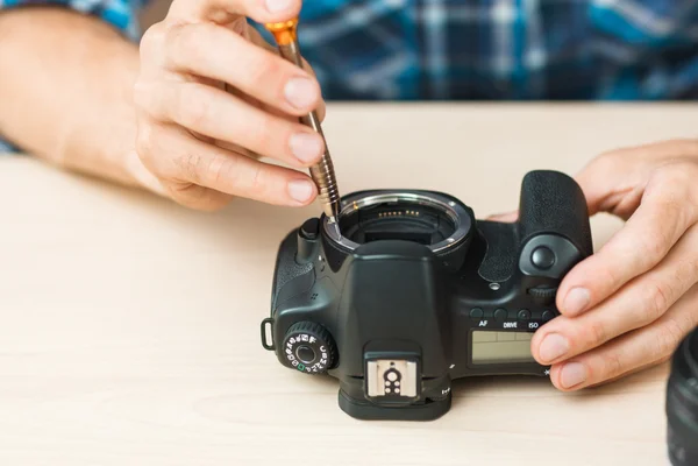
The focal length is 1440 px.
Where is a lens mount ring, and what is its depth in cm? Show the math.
Location: (407, 200)
Edges: (323, 216), (470, 216)
Apparent size = 470 − 323 = 147 px
Actual size ≈ 6.3 cm
Distance from the camera = focal length × actual size / apparent size = 1440 × 6.3 / 147 = 61.7 cm
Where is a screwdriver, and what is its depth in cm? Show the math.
Location: (310, 120)
Edges: (282, 22), (340, 237)
Apparent size = √((340 − 282)² + (237 − 22)²) = 223 px
Actual size ≈ 9.3 cm
Distance from the camera = focal length × actual size / apparent size = 1440 × 9.3 / 223 = 60.1 cm
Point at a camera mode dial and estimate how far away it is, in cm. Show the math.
Location: (310, 347)
Edges: (289, 329), (329, 367)
Apparent size = √((329 − 289)² + (367 − 329)²) = 55 px
Actual size ≈ 2.3 cm
Distance from the camera = focal length × actual size / apparent size = 1440 × 2.3 / 55 = 60.2 cm
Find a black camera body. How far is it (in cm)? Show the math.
Location: (422, 292)
Edges: (264, 346), (590, 237)
Apparent size = √((590 − 264)² + (346 − 237)²) = 344 px
Actual size ≈ 14.2 cm
Distance from the camera = focal length × actual size / apparent size = 1440 × 14.2 / 344 = 59.4 cm
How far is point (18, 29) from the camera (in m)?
0.821
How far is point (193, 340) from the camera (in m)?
0.655
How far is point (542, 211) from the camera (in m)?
0.605
